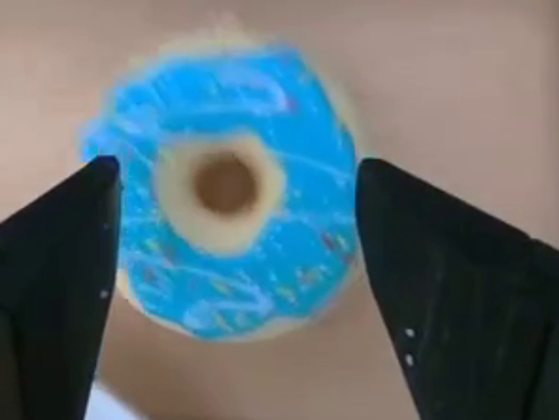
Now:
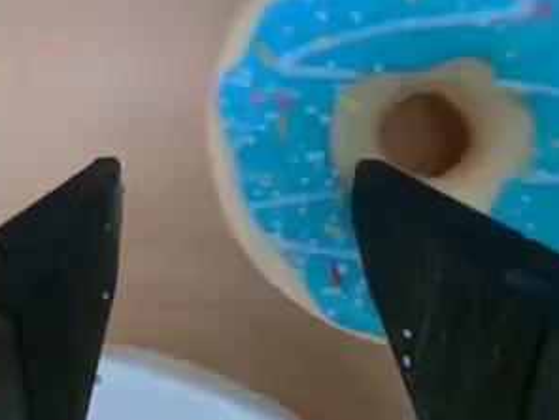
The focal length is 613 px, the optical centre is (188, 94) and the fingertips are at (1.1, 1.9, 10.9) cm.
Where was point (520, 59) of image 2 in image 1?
[276, 135]
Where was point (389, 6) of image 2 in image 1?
[200, 95]
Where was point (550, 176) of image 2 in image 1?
[292, 214]
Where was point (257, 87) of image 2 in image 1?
[109, 141]
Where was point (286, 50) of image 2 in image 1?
[130, 117]
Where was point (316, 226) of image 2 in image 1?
[141, 241]
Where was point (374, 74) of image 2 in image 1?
[185, 136]
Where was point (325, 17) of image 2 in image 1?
[158, 98]
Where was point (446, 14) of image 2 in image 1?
[235, 103]
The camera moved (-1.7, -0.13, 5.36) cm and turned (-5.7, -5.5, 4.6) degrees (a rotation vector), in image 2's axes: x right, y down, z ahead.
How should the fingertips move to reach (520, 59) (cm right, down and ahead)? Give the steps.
Match in image 1: (276, 135)
Lens distortion: small
With the camera's turn undone = (276, 135) rotated by (5.7, 5.5, -4.6) degrees = (338, 64)
Parallax in x = 338 - 520 = -182 px
Pixels from centre = 338 - 188 = 150 px
Depth = (focal length * move right - pixels from centre * move ahead) / parallax = (613 * (-1.7) - 150 * 5.36) / (-182) = (-1042.1 - 804) / (-182) = -1846.1 / (-182) = 10.1 cm
Right of the camera = (x - centre x) * depth / focal length = (520 - 188) * 10.1 / 613 = 5.5 cm
Down from the camera = (y - centre y) * depth / focal length = (59 - 94) * 10.1 / 613 = -0.6 cm
From the fingertips = (right, down, depth) - fingertips = (5.5, -0.6, 10.1) - (1.1, 1.9, 10.9) = (4.4, -2.5, -0.8) cm
Would the fingertips close on that exact spot? no
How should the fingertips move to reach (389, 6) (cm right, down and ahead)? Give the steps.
Match in image 1: (200, 95)
Lens distortion: small
With the camera's turn undone = (200, 95) rotated by (5.7, 5.5, -4.6) degrees = (257, 30)
Parallax in x = 257 - 389 = -132 px
Pixels from centre = 257 - 188 = 69 px
Depth = (focal length * move right - pixels from centre * move ahead) / parallax = (613 * (-1.7) - 69 * 5.36) / (-132) = (-1042.1 - 369.84) / (-132) = -1411.94 / (-132) = 10.7 cm
Right of the camera = (x - centre x) * depth / focal length = (389 - 188) * 10.7 / 613 = 3.5 cm
Down from the camera = (y - centre y) * depth / focal length = (6 - 94) * 10.7 / 613 = -1.5 cm
From the fingertips = (right, down, depth) - fingertips = (3.5, -1.5, 10.7) - (1.1, 1.9, 10.9) = (2.4, -3.4, -0.2) cm
Would the fingertips close on that exact spot? no
